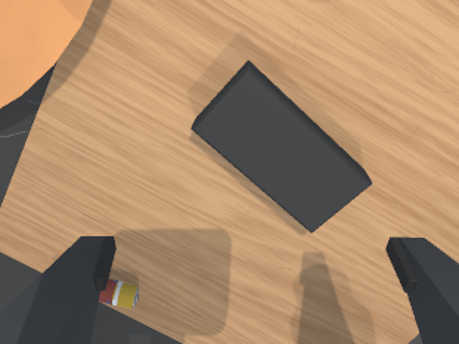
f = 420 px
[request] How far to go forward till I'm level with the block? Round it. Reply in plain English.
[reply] Still 7 cm.
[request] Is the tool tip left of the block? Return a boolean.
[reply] true
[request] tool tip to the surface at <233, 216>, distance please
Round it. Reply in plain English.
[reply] About 11 cm from the surface at <233, 216>.
